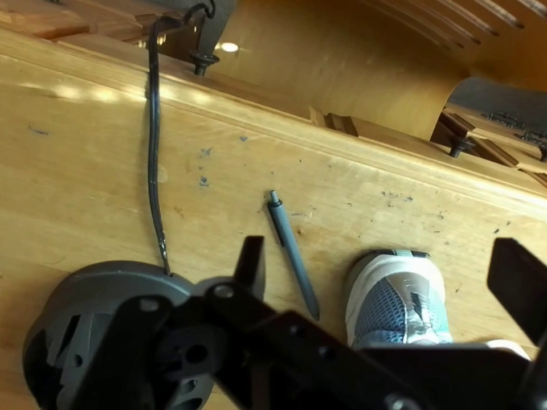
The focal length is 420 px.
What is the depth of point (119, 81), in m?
0.308
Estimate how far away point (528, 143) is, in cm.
72.2
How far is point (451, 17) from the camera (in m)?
0.417
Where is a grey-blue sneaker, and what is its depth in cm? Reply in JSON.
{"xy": [394, 283], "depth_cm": 32.8}
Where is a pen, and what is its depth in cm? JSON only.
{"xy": [274, 205], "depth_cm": 34.5}
